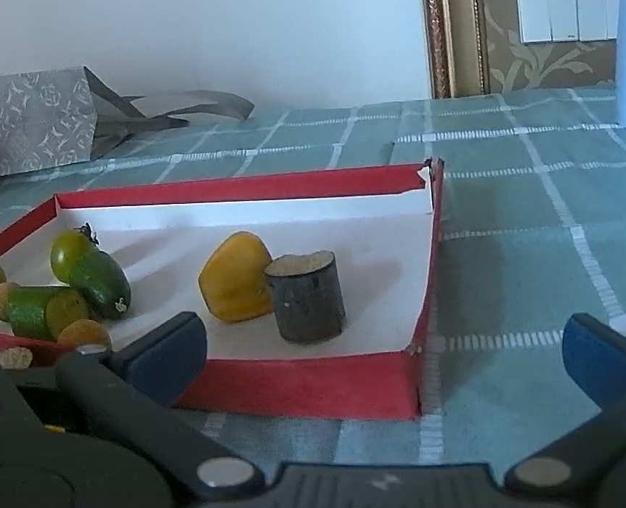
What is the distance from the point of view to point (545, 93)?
23.69 inches

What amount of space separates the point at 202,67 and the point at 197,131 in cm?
22.3

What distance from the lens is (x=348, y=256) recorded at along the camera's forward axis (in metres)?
0.323

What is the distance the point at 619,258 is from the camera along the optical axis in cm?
27.0

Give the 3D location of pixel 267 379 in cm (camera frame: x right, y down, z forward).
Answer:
(-1.7, 4.7, 19.9)

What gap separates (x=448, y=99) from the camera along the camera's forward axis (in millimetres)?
652

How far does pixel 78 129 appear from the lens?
0.613m

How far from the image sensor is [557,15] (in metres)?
0.647

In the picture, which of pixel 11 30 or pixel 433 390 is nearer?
pixel 433 390

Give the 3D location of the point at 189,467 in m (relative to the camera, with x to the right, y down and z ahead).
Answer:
(-0.016, 0.027, 0.063)

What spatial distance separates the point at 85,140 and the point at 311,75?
0.381 metres

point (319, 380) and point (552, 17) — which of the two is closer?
point (319, 380)

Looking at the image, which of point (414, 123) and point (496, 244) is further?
point (414, 123)

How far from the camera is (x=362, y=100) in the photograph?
2.731 ft

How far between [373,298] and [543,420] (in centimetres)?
11.5

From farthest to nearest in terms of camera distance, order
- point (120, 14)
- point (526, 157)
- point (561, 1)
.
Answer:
point (120, 14) > point (561, 1) > point (526, 157)

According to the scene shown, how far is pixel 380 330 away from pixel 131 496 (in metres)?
0.205

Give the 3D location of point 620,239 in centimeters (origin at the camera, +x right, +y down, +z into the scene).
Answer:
(18.2, -0.5, 28.7)

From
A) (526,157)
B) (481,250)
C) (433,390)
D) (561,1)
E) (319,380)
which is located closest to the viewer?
(319,380)

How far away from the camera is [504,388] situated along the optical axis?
0.208 metres

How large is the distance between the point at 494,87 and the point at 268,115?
12.68 inches

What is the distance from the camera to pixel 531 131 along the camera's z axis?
0.482 meters

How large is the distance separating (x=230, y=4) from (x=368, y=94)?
269 mm
